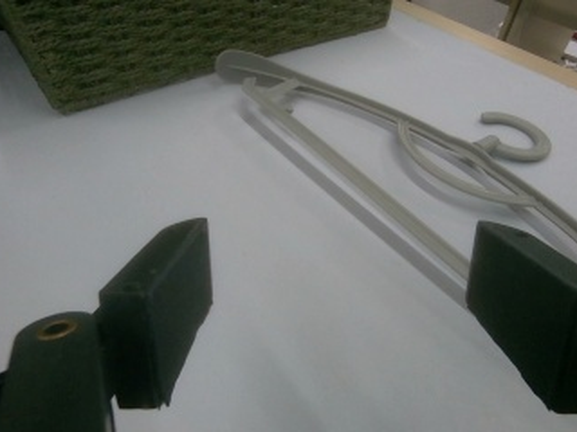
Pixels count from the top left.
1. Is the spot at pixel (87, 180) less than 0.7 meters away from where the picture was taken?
Yes.
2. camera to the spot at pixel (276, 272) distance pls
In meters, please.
Approx. 0.220 meters.
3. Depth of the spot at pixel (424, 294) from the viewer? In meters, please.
Approx. 0.211 meters.
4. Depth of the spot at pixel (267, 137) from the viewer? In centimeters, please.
Approx. 30.7 centimeters.
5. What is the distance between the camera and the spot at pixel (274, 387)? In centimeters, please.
Approx. 17.7 centimeters.
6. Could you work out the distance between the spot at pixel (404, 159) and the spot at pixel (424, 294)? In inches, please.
Approx. 4.7 inches.
